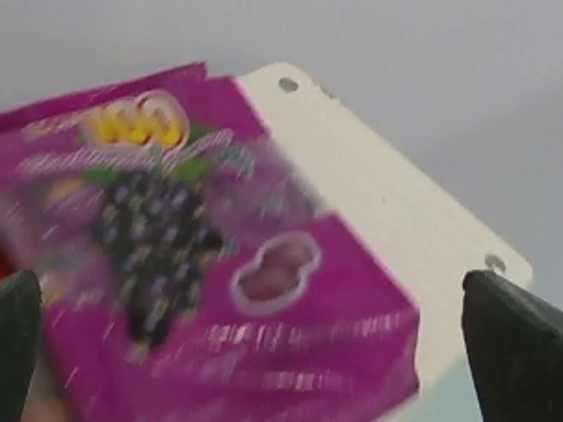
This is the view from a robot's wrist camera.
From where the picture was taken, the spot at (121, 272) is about 24.4 centimetres away.
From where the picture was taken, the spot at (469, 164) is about 62.9 centimetres away.
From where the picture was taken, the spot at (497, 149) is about 61.9 centimetres away.
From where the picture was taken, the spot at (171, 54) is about 50.4 centimetres away.
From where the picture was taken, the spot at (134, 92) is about 30.4 centimetres away.
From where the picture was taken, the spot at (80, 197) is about 25.5 centimetres away.
